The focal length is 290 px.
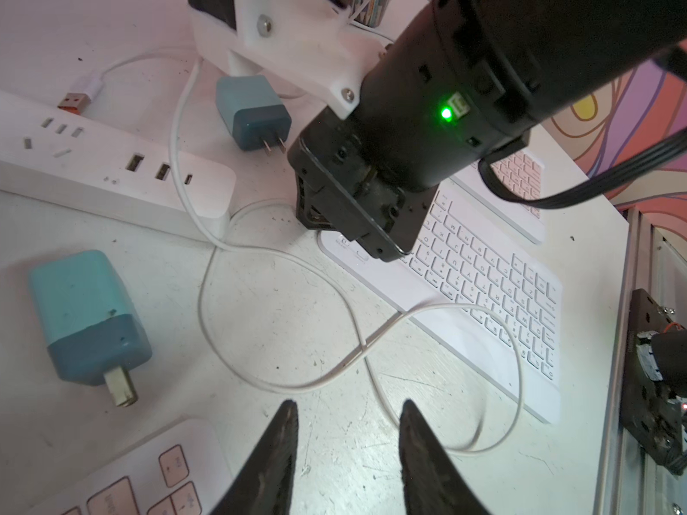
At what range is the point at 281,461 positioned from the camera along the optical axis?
0.072 metres

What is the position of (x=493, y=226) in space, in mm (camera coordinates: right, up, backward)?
(161, 31, -307)

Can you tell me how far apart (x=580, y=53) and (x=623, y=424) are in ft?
1.146

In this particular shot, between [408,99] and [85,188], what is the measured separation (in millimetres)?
162

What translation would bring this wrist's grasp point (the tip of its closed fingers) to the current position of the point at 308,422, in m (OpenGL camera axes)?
(-0.021, -0.040, -0.073)

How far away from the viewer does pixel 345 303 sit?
0.678ft

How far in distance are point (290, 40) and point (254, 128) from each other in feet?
0.311

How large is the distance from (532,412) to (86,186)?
1.103ft

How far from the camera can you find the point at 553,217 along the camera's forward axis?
0.369 meters

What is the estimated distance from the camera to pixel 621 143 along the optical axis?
1.536 ft

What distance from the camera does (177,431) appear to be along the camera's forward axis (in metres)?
0.142

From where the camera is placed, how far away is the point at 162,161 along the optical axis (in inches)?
6.53

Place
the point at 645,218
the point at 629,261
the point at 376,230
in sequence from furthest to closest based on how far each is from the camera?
the point at 645,218, the point at 629,261, the point at 376,230

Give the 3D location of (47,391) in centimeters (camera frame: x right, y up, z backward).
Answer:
(-13.4, -5.7, -13.2)

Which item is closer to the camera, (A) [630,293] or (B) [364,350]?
(B) [364,350]

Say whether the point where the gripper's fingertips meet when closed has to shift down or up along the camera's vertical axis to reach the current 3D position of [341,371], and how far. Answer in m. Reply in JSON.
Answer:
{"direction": "down", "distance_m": 0.020}

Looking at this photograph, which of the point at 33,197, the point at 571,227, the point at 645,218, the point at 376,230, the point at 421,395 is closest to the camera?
the point at 376,230

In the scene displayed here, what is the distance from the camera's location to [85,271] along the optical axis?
0.396 ft

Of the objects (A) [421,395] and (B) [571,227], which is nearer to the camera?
(A) [421,395]

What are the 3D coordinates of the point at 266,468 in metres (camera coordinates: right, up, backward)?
(-0.018, -0.045, -0.066)

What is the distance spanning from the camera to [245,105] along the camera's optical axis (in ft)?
0.673

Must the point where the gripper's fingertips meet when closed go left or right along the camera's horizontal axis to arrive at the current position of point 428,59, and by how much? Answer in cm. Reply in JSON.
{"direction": "right", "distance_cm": 2.8}

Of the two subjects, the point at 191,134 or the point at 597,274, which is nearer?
the point at 191,134

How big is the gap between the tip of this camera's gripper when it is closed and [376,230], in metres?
0.068

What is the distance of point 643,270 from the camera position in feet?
1.374

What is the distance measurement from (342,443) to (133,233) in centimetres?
16.9

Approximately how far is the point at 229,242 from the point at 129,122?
103mm
